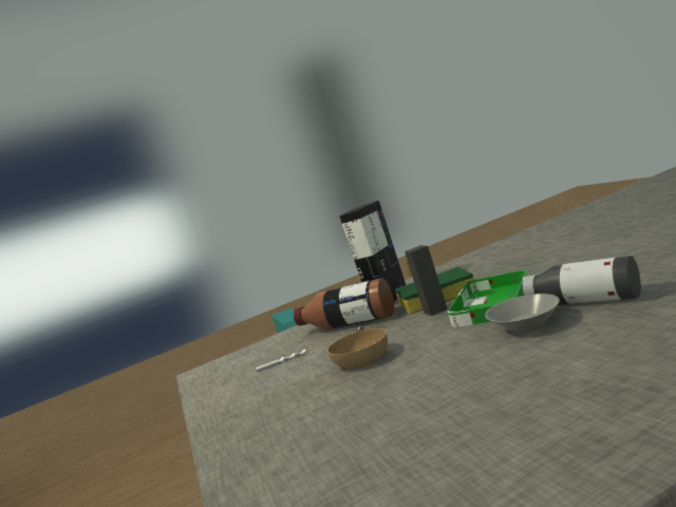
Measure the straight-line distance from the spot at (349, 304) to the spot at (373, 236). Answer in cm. 13.8 cm
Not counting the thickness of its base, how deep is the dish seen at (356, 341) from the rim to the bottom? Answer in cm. 2.4 cm
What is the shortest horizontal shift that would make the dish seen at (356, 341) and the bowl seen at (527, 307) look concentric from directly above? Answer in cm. 20.5 cm
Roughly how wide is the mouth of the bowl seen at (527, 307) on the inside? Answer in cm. 8.0 cm
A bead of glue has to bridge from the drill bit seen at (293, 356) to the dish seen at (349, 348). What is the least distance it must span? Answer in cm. 9.1 cm
